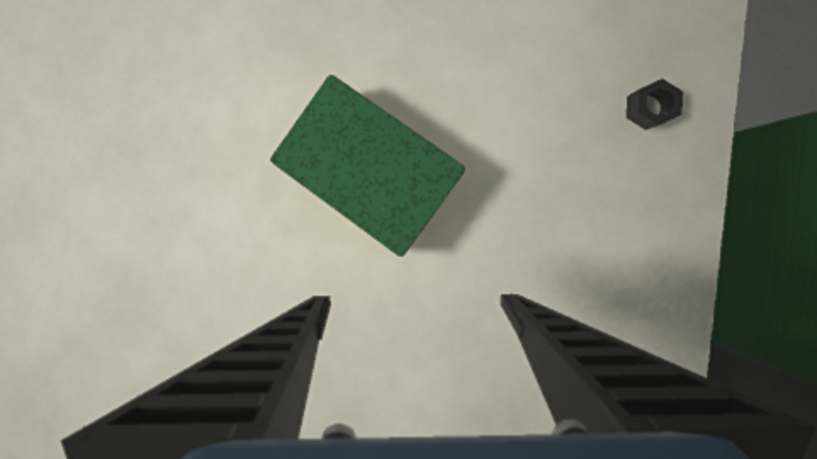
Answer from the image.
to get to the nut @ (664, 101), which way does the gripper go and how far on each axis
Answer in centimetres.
16.9cm right, 6.4cm up, 12.4cm forward

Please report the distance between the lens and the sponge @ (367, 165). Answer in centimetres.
20.6cm

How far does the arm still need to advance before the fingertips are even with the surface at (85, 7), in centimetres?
19.7cm

